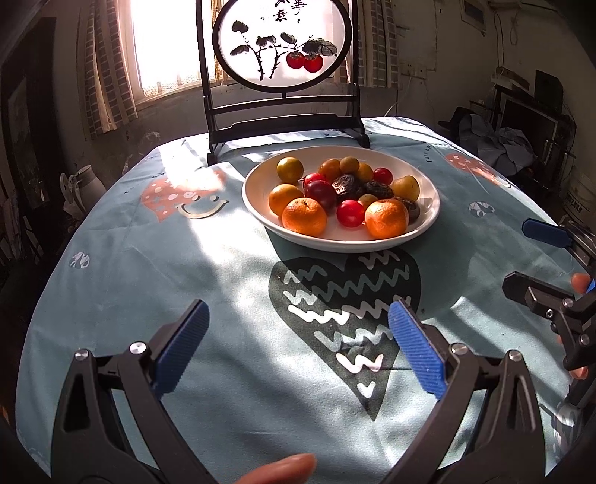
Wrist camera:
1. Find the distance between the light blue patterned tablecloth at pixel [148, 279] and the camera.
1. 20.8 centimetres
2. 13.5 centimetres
1
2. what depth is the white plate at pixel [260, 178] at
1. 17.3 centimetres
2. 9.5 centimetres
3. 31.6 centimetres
3
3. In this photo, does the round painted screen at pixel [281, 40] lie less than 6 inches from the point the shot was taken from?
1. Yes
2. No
2
